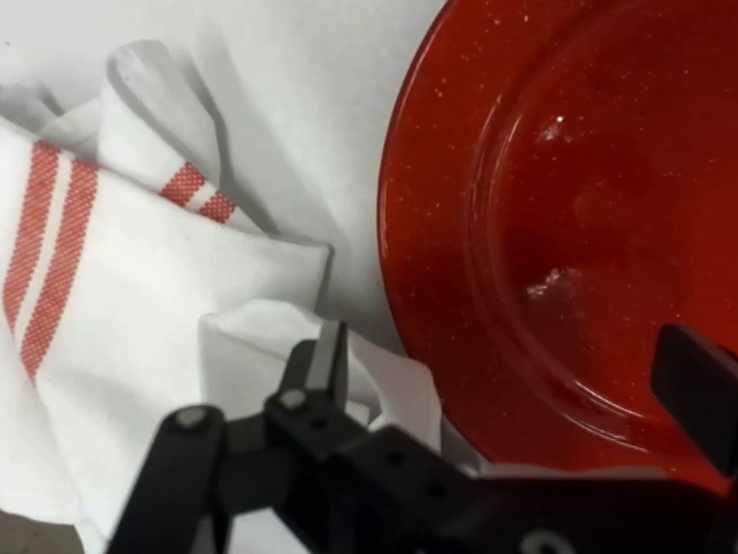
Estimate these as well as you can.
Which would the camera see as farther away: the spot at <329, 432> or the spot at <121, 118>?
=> the spot at <121, 118>
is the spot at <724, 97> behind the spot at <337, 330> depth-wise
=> yes
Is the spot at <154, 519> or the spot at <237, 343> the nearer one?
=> the spot at <154, 519>
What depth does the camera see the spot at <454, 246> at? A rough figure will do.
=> 22cm
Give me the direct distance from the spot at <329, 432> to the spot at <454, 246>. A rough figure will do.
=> 13cm
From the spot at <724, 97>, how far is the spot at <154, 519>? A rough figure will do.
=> 22cm
